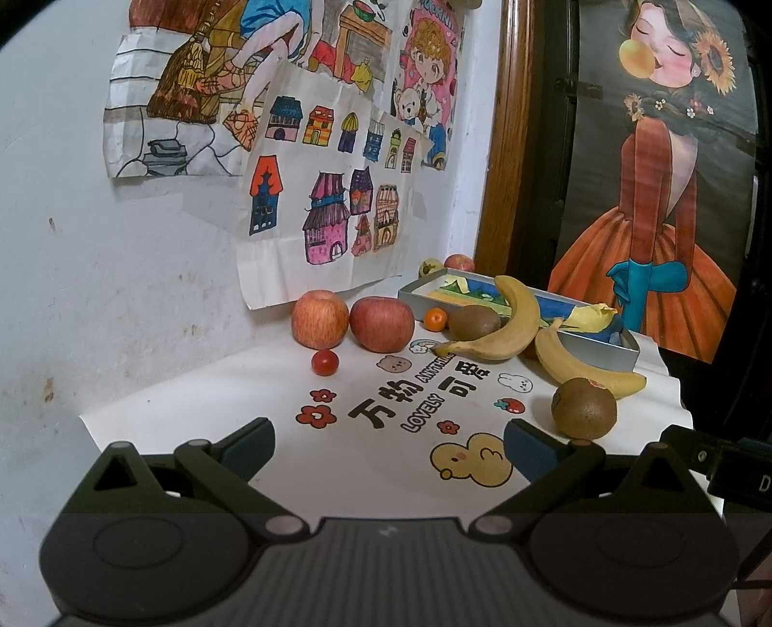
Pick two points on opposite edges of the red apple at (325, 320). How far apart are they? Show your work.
Real size ~ 5.9 cm
Opposite edges: (291, 320), (348, 320)
Apparent size = 348 - 291 = 57 px
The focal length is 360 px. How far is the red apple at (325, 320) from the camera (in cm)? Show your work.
Distance from the camera = focal length * real size / apparent size = 360 * 5.9 / 57 = 37.3 cm
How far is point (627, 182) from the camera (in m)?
0.72
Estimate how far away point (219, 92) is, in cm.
22.4
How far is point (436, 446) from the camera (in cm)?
25.4
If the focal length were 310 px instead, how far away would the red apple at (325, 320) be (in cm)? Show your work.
Distance from the camera = focal length * real size / apparent size = 310 * 5.9 / 57 = 32.1 cm
